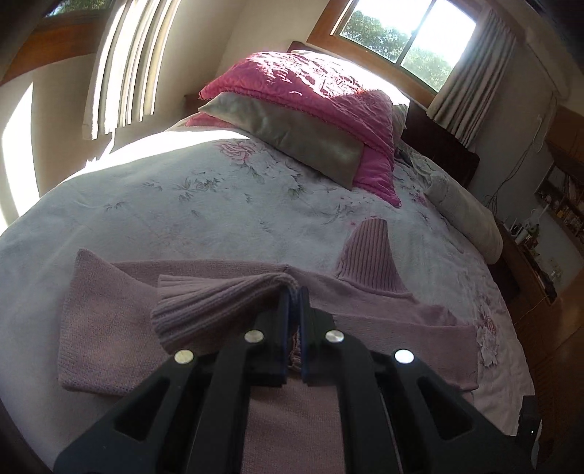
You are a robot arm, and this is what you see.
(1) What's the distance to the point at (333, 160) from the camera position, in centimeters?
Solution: 58.9
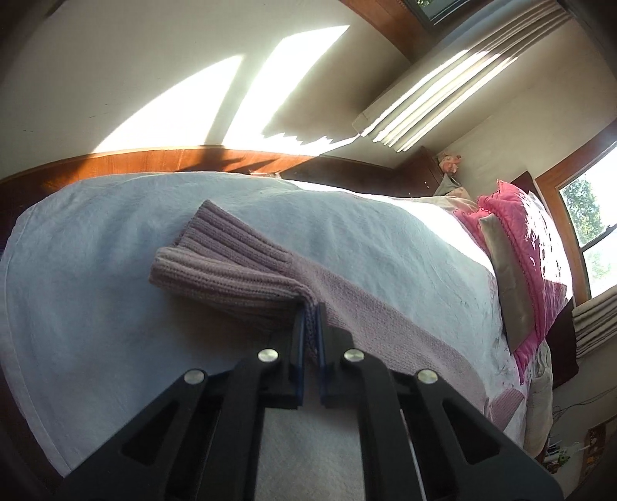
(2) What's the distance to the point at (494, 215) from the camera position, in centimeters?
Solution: 58.9
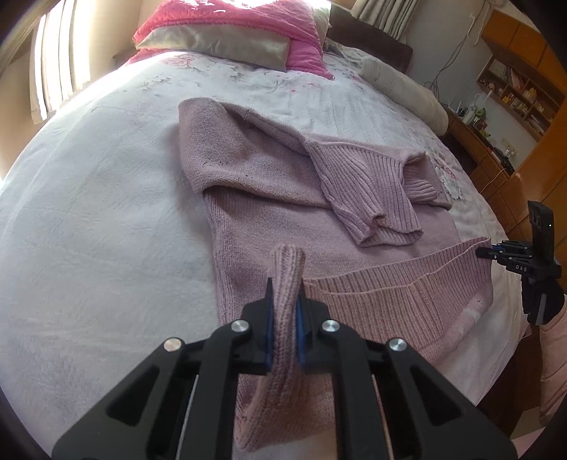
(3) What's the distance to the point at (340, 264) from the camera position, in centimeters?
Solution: 20.7
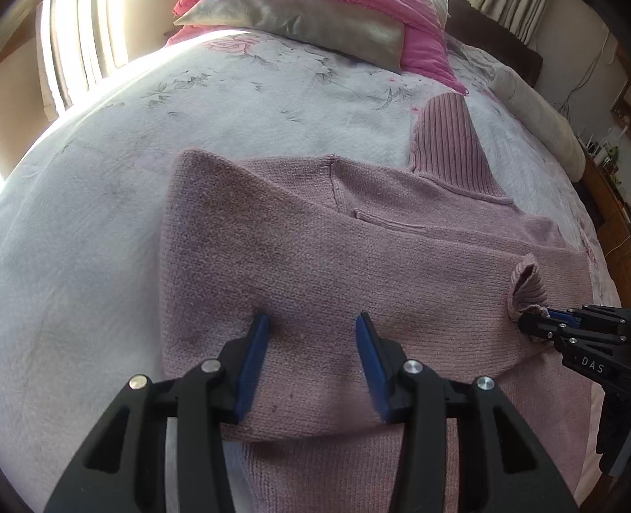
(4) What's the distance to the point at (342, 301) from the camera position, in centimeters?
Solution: 13.7
